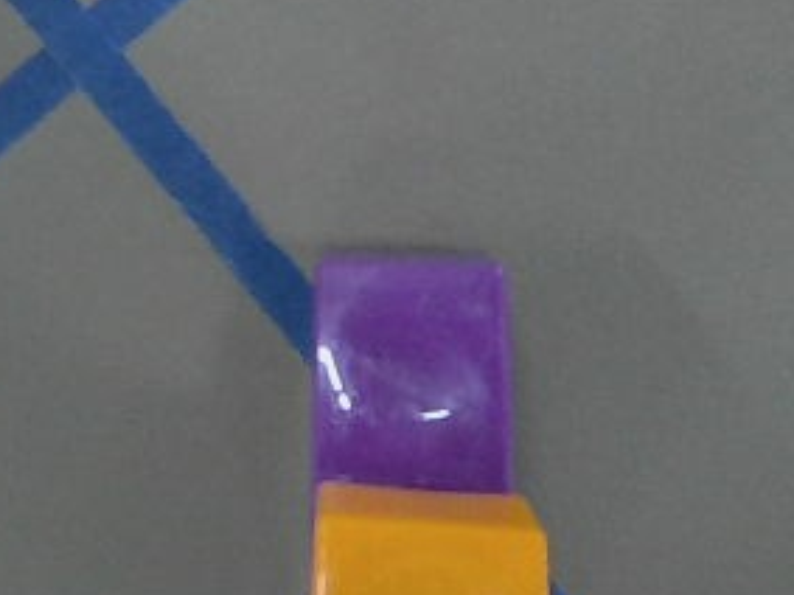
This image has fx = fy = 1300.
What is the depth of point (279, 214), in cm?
23.1
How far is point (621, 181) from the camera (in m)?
0.226
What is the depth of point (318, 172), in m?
0.231
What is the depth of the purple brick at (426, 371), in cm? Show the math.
True size ≈ 3.1 cm
Endpoints: (312, 371), (509, 371)
Size in pixels = 509 − 312 = 197 px
Depth = focal length × true size / size in pixels = 1300 × 3.1 / 197 = 20.5 cm
